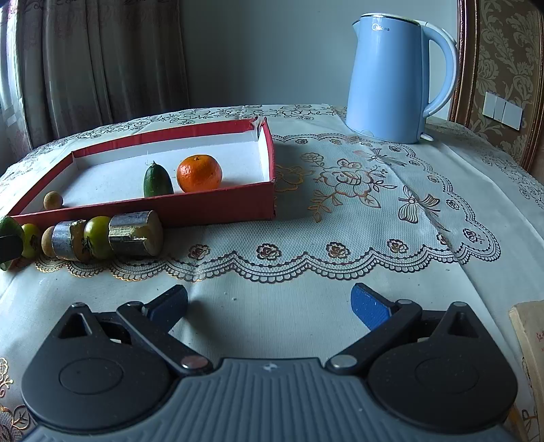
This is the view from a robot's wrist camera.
[INFO] the pale blue kettle @ (391, 78) camera range: 32.8 centimeters.
[INFO] the point at (88, 180) → the point at (338, 143) length: 37.0 centimeters.
[INFO] depth gap the point at (270, 96) vs the point at (484, 202): 79.2 centimeters.
[INFO] the point at (88, 180) observed depth: 28.9 centimeters.
[INFO] depth reading for the point at (338, 143): 35.8 centimeters.
